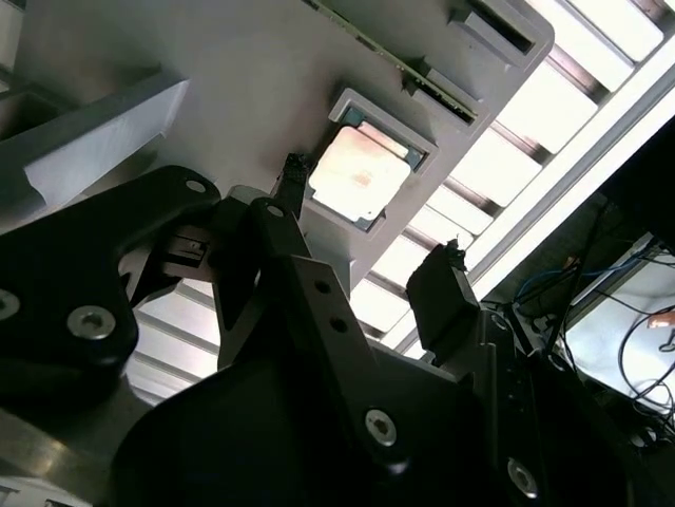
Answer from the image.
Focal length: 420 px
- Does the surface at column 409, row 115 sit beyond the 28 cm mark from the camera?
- No.
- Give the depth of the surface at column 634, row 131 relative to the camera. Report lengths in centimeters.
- About 22 cm.
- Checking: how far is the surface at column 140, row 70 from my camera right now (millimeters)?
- About 205 mm.
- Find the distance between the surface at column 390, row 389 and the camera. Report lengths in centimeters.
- About 7 cm.
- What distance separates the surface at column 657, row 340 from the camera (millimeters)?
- About 1248 mm.
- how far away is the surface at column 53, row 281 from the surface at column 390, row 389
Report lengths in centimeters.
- About 6 cm.
